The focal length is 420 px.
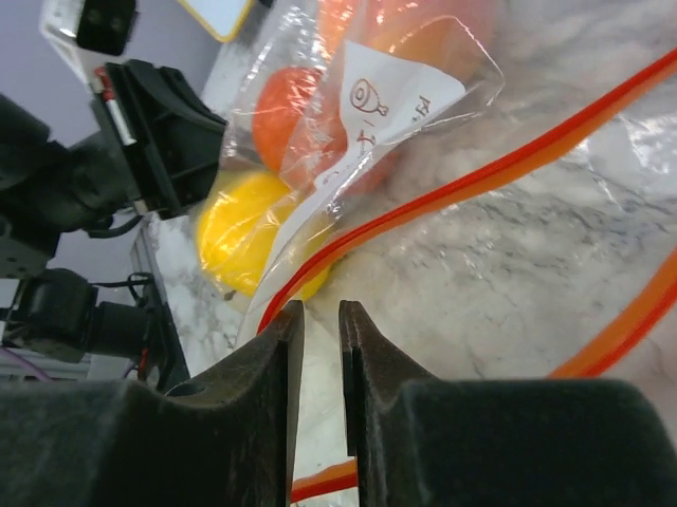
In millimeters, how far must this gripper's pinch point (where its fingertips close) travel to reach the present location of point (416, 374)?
72

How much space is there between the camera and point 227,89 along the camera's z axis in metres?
0.549

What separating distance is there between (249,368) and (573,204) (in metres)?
0.135

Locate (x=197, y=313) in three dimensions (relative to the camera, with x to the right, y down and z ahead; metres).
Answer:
(-0.145, 0.058, 0.420)

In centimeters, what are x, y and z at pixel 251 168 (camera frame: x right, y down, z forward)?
(-5.2, -5.1, 24.4)

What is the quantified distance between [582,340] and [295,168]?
15.0cm

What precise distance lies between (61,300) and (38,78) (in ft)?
1.189

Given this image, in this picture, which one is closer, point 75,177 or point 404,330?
point 404,330

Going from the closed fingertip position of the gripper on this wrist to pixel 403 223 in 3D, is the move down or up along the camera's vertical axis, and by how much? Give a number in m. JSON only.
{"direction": "up", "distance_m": 0.035}

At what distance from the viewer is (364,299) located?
0.764ft

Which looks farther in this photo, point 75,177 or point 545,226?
point 75,177

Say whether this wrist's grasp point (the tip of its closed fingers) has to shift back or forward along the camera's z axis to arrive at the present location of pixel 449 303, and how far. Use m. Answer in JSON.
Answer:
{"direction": "forward", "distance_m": 0.039}

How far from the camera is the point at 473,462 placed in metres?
0.031

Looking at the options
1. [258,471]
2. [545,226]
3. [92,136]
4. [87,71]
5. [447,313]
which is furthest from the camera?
[92,136]

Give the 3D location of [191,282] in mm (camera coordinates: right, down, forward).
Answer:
(-163, 30, 456)

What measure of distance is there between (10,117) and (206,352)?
0.228 m

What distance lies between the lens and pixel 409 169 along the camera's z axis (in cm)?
23.3

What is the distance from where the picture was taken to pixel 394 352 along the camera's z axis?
95 millimetres

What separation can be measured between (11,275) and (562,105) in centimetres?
40.1

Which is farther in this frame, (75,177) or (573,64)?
(75,177)

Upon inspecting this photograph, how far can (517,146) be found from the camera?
18.2cm

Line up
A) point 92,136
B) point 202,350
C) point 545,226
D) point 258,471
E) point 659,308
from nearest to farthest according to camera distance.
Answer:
point 258,471, point 659,308, point 545,226, point 92,136, point 202,350

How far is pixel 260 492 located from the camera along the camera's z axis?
6.9 cm

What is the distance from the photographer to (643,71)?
14.9cm

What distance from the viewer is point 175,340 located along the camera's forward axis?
45.5 centimetres

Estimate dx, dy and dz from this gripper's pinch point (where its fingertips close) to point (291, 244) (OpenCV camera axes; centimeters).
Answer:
(-1.7, -2.3, 5.1)

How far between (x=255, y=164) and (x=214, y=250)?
0.056 m
